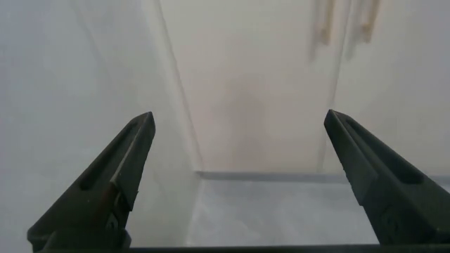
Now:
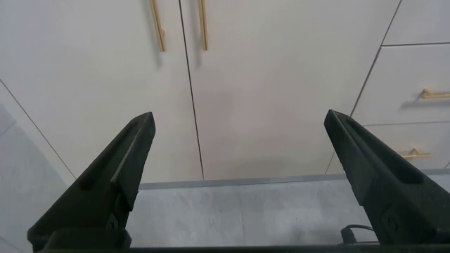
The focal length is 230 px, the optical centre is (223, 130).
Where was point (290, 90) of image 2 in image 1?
[430, 85]
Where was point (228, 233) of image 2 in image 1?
[343, 226]
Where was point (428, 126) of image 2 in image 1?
out of view
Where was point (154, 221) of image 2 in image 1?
[268, 210]
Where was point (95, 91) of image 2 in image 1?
[250, 85]
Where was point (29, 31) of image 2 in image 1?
[216, 36]
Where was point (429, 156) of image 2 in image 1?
out of view
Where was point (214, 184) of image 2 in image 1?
[320, 180]
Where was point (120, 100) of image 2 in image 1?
[267, 94]
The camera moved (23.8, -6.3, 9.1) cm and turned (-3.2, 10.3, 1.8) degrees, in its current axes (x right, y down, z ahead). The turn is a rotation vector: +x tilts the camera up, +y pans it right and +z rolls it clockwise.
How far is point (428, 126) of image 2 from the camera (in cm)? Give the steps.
In image 1: out of view, so can't triangulate
Estimated depth ≈ 63.3 cm
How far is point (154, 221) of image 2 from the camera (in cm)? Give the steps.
In image 1: (268, 210)
Lens distortion: small
Corrected for the turn = (268, 210) rotated by (3.2, -10.3, -1.8) degrees = (228, 194)
Disparity in x = 228 - 154 = 74 px
Pixels from centre = 228 - 223 = 5 px
Depth = (focal length · move right - pixels from centre · move ahead) / disparity = (230 · 23.8 - 5 · 9.1) / 74 = (5474 - 45.5) / 74 = 5428.5 / 74 = 73.4 cm
